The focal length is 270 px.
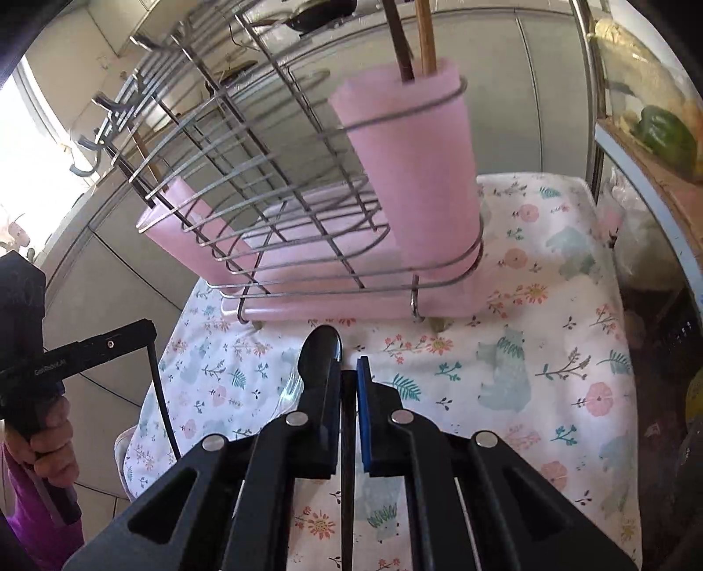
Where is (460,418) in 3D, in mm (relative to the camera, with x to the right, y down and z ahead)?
(72, 78, 155)

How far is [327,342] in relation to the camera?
217mm

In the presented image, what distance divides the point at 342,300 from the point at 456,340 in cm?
9.2

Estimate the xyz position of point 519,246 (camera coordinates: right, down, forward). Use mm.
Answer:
(150, -47, 202)

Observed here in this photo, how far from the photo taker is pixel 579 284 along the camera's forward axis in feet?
0.485

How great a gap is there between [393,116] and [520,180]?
9.02 inches

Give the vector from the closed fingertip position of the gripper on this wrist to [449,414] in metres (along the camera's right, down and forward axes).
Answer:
(0.065, 0.040, 0.031)

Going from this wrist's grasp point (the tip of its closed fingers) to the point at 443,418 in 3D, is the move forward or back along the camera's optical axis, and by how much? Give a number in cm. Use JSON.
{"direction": "forward", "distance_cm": 3.0}

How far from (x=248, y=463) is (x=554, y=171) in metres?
1.163

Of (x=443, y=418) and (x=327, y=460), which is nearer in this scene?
(x=327, y=460)

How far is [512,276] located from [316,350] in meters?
0.172

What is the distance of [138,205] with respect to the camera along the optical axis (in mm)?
631

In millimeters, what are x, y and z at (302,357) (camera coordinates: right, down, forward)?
(-38, 48, 217)

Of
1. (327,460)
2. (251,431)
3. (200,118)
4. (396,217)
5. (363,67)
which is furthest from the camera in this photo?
(200,118)

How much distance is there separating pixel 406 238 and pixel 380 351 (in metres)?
0.099

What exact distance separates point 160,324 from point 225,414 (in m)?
0.703

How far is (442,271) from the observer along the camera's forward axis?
6.53 inches

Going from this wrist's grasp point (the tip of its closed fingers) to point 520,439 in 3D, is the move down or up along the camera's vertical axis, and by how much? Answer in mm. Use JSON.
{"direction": "down", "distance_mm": 51}

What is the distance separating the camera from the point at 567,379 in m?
0.132

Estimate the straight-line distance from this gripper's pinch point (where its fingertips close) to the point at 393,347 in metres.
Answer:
0.087

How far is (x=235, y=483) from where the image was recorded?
0.202 ft

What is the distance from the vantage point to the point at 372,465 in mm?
67

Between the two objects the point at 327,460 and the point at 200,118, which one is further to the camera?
the point at 200,118

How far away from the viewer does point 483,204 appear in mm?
238

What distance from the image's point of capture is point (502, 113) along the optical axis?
24.87 inches

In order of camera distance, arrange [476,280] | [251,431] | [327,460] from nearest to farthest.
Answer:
[327,460]
[476,280]
[251,431]

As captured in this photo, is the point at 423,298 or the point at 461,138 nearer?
the point at 461,138
